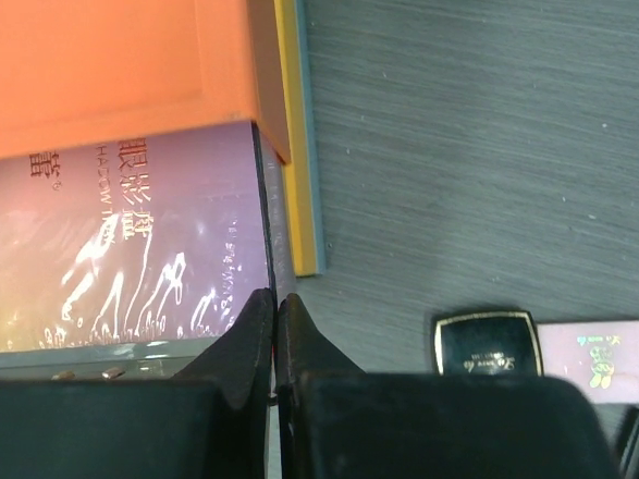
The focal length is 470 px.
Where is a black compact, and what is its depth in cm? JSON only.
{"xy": [487, 342], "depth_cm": 30.5}
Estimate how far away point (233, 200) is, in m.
0.170
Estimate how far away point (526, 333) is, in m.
0.302
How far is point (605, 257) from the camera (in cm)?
31.5
